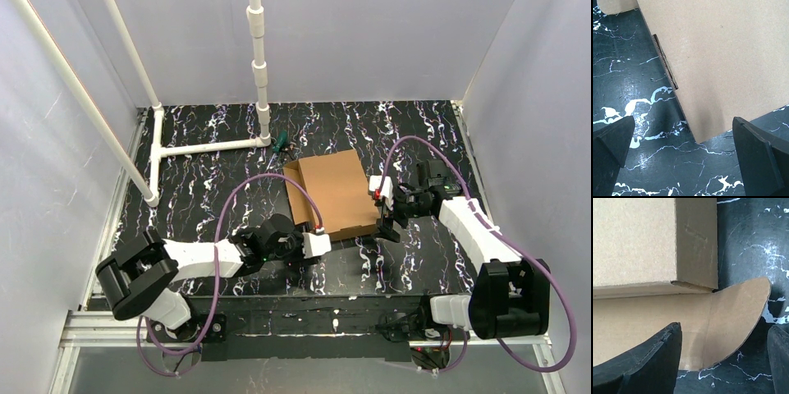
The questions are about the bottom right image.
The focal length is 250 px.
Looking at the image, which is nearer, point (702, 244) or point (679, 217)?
point (679, 217)

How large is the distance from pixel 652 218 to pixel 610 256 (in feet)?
0.111

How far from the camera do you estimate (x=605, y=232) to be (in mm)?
155

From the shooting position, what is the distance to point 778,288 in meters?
0.168

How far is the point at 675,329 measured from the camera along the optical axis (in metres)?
0.134

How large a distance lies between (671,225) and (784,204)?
8.7 cm

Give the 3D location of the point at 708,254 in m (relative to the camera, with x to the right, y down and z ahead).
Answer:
(0.012, -0.028, 0.173)

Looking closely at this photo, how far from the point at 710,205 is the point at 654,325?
0.096m

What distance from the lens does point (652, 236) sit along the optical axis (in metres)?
0.141

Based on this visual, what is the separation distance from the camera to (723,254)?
0.188 m

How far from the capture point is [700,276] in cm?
16.0

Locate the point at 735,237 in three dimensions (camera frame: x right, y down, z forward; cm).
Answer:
(3.3, -4.3, 18.4)

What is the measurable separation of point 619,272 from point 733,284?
0.079 m

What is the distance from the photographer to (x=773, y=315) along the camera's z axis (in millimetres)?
168

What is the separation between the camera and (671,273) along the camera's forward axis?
13.5cm

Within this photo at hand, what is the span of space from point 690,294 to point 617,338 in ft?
0.213

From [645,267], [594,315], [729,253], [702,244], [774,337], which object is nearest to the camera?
[774,337]

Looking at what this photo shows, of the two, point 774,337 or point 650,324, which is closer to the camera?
point 774,337

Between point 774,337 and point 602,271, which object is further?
point 602,271

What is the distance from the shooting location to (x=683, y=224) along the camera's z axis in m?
0.143

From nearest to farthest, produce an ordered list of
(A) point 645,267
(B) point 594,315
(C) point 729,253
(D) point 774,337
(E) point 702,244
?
(D) point 774,337 → (A) point 645,267 → (E) point 702,244 → (C) point 729,253 → (B) point 594,315

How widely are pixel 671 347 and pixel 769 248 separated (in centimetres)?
9.9

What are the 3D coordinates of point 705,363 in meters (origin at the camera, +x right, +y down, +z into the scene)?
(0.009, 0.042, 0.158)
